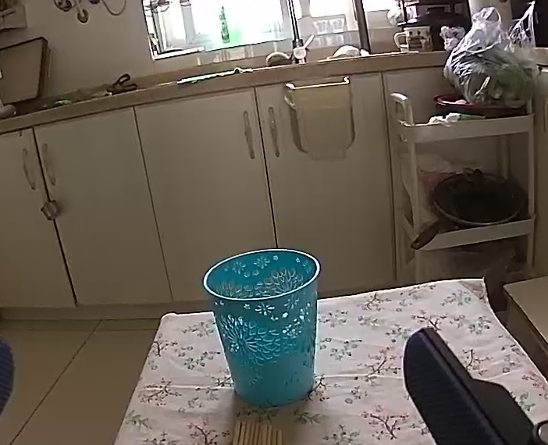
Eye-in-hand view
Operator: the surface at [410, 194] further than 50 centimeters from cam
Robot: Yes.
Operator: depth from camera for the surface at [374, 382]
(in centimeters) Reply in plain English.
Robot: From the viewpoint of this photo, the surface at [374, 382] is 57.4 centimeters away.
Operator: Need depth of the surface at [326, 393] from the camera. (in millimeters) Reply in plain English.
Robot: From the lens, the surface at [326, 393] is about 568 millimeters away.
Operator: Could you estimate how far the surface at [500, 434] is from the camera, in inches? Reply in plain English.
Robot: Measured from the camera, the surface at [500, 434] is 3.2 inches away.
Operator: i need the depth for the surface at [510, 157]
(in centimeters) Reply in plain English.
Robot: From where the picture was taken, the surface at [510, 157] is about 130.0 centimeters away.
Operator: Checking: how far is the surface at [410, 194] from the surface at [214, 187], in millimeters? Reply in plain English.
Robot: As the crow flies, the surface at [410, 194] to the surface at [214, 187] is 587 millimeters.
